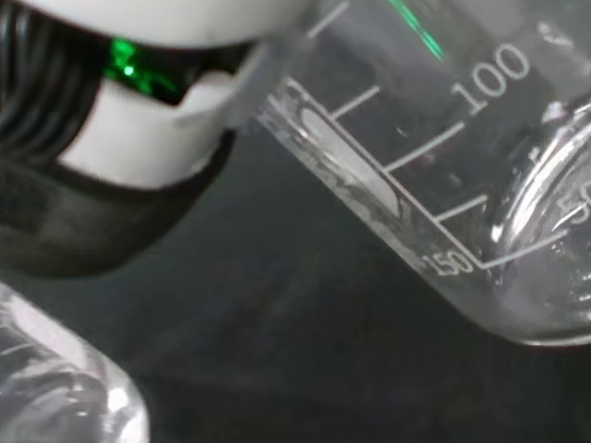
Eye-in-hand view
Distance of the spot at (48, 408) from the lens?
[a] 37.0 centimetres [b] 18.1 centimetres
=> [b] 18.1 centimetres
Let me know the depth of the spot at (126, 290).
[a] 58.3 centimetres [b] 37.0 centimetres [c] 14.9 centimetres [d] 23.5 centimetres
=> [d] 23.5 centimetres
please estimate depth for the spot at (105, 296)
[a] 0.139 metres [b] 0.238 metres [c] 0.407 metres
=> [b] 0.238 metres
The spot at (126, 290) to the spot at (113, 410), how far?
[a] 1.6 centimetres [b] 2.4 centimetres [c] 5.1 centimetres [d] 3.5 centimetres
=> [c] 5.1 centimetres
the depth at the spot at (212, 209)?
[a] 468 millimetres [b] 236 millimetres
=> [b] 236 millimetres
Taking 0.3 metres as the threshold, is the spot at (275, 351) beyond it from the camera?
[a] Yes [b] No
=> [b] No
